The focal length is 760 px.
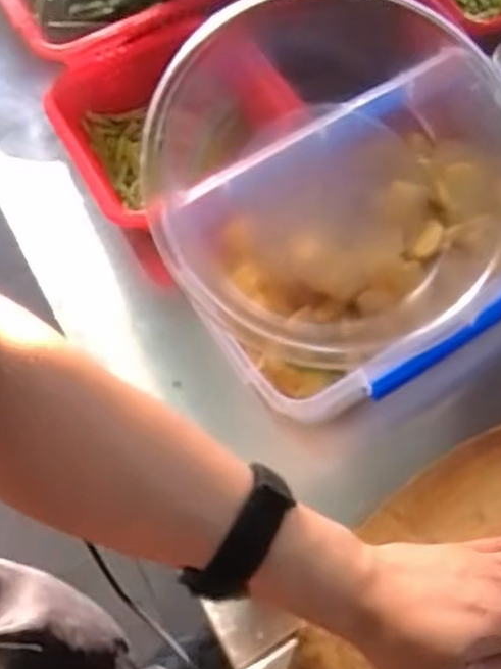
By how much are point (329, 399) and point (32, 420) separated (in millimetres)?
220

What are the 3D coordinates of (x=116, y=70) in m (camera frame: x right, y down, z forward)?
(-0.123, -0.247, 0.719)

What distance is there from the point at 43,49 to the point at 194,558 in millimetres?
487

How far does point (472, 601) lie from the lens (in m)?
0.395

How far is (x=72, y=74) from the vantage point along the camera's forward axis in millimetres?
717

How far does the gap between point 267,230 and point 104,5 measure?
0.927 feet

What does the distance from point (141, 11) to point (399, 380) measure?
1.306ft

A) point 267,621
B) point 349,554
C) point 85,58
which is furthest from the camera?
point 85,58

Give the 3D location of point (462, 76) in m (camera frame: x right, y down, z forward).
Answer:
(0.179, -0.218, 0.614)

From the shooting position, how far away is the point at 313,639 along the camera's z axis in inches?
18.35

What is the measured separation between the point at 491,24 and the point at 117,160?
374mm

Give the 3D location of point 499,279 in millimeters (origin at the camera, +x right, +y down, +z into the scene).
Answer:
(179, -39, 524)

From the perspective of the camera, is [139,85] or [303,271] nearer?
[303,271]

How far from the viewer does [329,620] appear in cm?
39.1

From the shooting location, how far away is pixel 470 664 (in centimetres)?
38.8

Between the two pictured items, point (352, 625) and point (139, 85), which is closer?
point (352, 625)

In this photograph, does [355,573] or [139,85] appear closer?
[355,573]

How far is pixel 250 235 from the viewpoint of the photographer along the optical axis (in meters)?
0.605

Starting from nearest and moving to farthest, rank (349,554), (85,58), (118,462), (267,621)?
(118,462) → (349,554) → (267,621) → (85,58)

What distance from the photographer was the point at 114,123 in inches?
28.27

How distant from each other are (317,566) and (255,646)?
19.4 cm

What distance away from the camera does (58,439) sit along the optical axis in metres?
0.352

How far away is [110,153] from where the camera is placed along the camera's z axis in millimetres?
680
